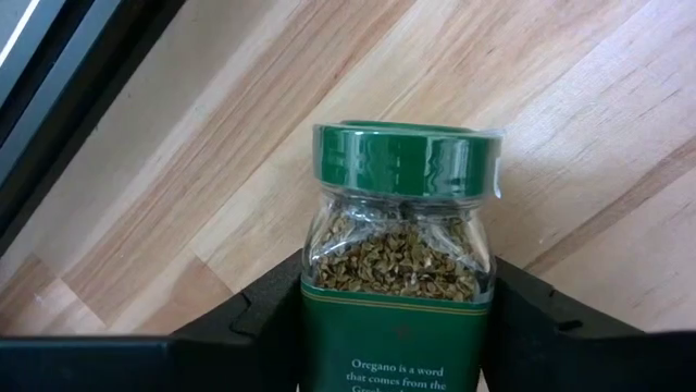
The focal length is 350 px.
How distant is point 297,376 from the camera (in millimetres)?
84

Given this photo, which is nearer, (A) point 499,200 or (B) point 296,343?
(B) point 296,343

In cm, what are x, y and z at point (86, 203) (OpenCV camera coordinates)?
(-9.9, 0.1, 13.1)

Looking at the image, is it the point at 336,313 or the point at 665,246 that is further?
the point at 665,246

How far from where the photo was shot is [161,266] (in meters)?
0.132

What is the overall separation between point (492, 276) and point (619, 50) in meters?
0.074

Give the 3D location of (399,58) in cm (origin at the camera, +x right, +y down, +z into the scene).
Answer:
(1.4, -4.1, 10.3)

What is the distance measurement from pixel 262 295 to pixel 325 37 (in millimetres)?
76

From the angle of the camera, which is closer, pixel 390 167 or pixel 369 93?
pixel 390 167

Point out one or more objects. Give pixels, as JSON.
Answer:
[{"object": "glass oregano jar", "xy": [397, 272]}]

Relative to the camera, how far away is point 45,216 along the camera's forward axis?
0.443 ft

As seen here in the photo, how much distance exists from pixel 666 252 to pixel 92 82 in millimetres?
184

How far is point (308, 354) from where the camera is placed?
0.256 feet

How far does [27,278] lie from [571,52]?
0.696 feet

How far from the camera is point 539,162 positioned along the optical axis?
0.103 m

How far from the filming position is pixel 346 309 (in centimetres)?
7.1

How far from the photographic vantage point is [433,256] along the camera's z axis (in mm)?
69

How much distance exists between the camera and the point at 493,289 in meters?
0.074
